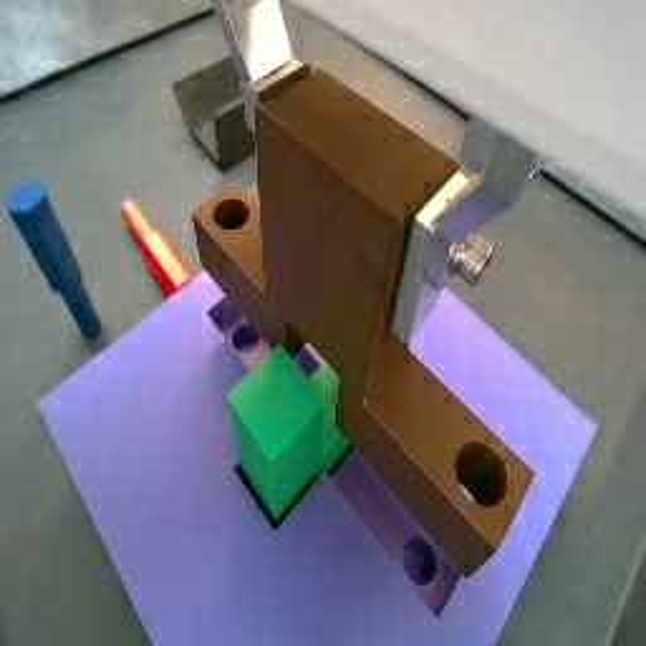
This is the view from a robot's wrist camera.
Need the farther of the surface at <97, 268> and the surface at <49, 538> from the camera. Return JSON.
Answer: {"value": "surface at <97, 268>"}
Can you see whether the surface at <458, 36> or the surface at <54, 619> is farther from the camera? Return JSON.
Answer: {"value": "surface at <54, 619>"}
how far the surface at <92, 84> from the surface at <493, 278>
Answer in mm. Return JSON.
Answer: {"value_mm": 479}
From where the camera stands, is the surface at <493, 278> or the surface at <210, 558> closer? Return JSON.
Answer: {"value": "surface at <210, 558>"}
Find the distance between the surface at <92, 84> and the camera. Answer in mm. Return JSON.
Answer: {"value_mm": 467}
